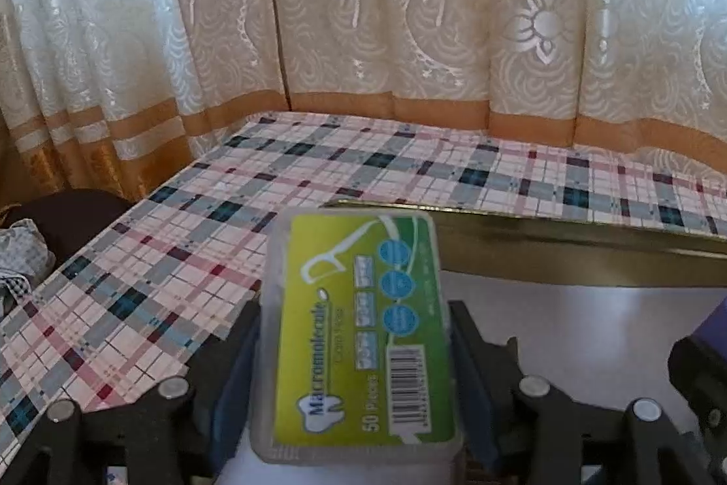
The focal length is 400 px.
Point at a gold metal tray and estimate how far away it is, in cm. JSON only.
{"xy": [537, 250], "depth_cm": 18.9}
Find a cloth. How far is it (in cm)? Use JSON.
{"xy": [163, 280], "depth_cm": 24.4}
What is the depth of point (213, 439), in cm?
6.6
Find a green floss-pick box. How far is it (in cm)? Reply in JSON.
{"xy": [352, 380], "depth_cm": 9.2}
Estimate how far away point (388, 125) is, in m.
0.40
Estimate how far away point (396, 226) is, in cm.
12.3
